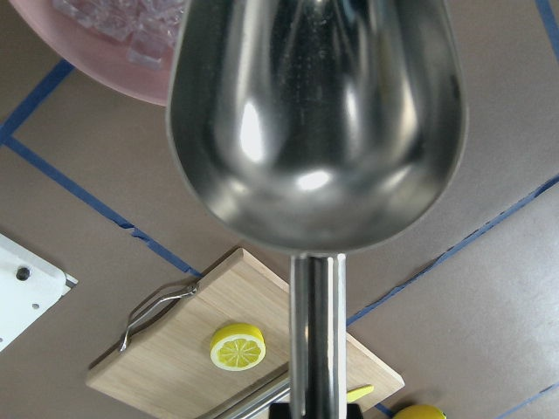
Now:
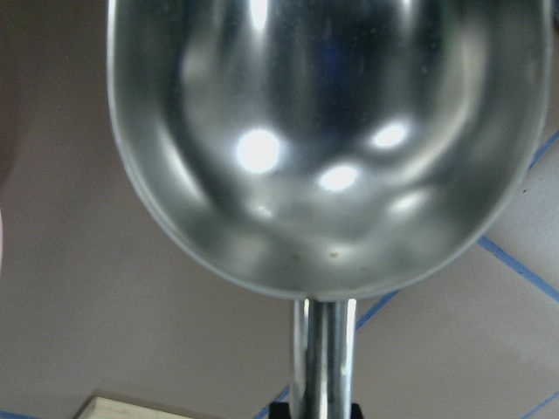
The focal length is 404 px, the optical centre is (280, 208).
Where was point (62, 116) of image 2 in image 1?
out of view
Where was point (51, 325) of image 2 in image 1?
hidden
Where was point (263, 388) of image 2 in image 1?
[377, 281]
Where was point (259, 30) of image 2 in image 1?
out of view
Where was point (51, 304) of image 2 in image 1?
hidden
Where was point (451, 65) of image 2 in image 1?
out of view
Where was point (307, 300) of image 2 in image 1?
moved
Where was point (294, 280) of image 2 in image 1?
moved
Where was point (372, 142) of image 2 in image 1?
out of view
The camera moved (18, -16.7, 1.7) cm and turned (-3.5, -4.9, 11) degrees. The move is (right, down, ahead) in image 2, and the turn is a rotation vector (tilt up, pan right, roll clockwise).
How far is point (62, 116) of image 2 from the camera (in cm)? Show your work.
Match in image 1: out of view, so can't triangulate
Estimated depth ≈ 24.9 cm
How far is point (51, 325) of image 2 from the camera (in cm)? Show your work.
Match in image 1: hidden, so can't triangulate
Estimated depth ≈ 33.4 cm
